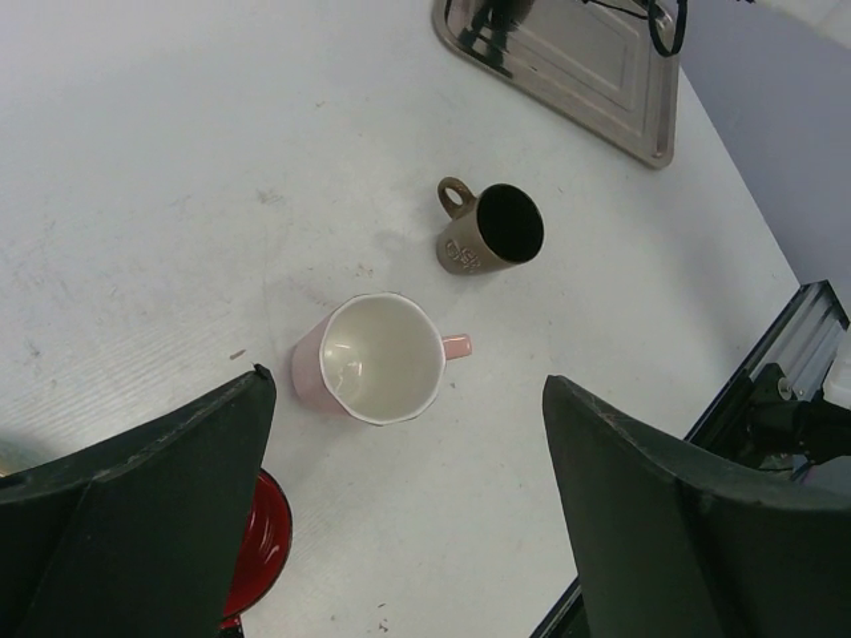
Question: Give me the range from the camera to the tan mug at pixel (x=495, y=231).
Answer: 0.445 m

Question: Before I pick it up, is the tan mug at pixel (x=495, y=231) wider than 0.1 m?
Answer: no

